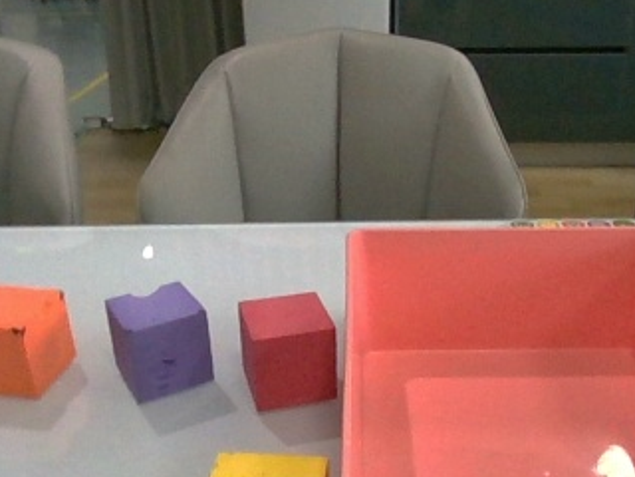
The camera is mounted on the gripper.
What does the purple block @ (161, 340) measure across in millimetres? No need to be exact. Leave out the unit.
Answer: 68
